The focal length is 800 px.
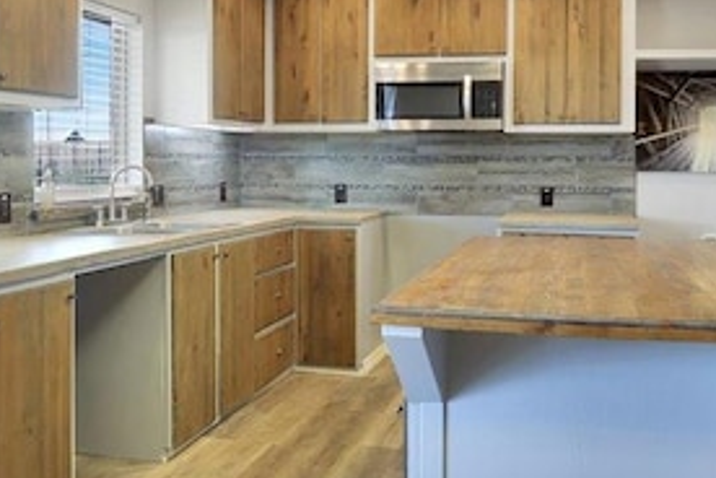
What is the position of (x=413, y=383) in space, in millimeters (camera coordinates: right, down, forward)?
(138, 340, 1952)

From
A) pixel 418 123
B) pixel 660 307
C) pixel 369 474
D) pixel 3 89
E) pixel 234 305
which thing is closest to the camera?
pixel 660 307

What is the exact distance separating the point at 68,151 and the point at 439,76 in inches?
82.0

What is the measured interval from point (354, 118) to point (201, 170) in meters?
0.96

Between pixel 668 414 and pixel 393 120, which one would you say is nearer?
pixel 668 414

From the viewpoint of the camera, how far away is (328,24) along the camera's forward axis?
4.79 m

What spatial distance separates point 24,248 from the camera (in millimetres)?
2835

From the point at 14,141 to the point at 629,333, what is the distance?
102 inches

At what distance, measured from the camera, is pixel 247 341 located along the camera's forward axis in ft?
13.1

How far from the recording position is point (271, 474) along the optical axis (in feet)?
10.6

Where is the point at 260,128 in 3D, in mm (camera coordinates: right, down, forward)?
(-580, -677, 4824)

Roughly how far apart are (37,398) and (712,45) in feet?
13.0

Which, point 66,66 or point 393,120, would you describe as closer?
point 66,66

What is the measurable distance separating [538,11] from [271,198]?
2086 mm

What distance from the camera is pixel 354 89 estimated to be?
4.77m

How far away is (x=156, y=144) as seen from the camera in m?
4.30

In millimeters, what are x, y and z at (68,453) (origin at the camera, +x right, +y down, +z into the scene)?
(-926, 679, 2705)

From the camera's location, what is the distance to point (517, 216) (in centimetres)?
452

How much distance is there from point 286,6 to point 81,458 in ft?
9.22

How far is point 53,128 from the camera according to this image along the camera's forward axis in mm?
3536

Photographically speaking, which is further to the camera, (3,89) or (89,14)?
(89,14)

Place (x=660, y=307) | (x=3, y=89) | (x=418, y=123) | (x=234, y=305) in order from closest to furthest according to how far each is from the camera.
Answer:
(x=660, y=307) < (x=3, y=89) < (x=234, y=305) < (x=418, y=123)

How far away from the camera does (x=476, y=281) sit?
207 cm
